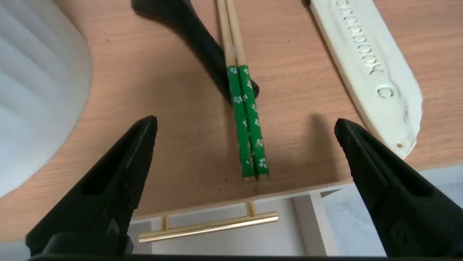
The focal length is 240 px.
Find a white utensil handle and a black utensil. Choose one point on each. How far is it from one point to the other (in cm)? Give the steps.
White utensil handle: pixel (371, 67), depth ~ 15.5 cm
Black utensil: pixel (193, 38), depth ~ 16.8 cm
Difference in the image plane ~ 12.1 cm
Depth difference = 16.8 - 15.5 = 1.3 cm
Total distance = sqrt(difference in the image plane**2 + depth difference**2) = sqrt(12.1**2 + 1.3**2) = 12.2 cm
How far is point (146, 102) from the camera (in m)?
0.163
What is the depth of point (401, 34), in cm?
17.3
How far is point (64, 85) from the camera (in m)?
0.147
